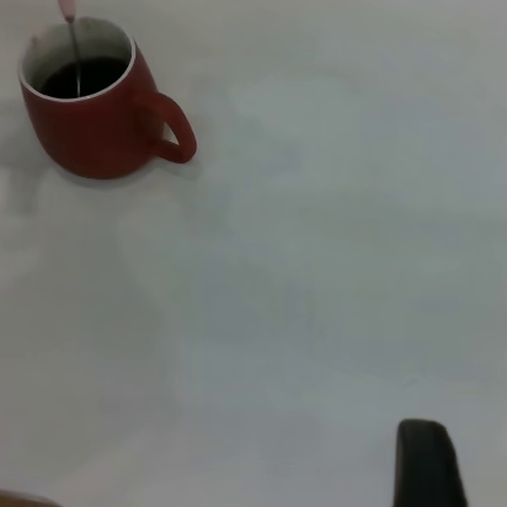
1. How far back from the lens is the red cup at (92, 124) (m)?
Roughly 0.516 m.
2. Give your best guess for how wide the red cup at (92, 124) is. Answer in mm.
Roughly 97 mm.
